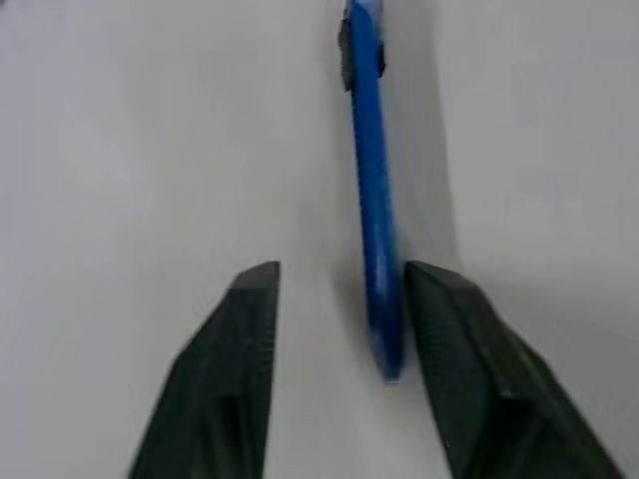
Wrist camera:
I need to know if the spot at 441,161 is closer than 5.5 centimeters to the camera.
no
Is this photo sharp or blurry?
Blurry
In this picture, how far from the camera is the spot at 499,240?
Looks like 9.8 centimeters.
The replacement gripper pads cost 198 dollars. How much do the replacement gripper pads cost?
198 dollars
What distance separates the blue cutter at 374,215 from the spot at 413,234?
Around 1.1 centimeters, point to point.
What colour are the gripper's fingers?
Black
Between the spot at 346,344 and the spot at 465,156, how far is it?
The distance is about 6.0 centimeters.
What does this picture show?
A long, thin blue object lies on a pale surface, with its lower end between two dark gripper fingers.
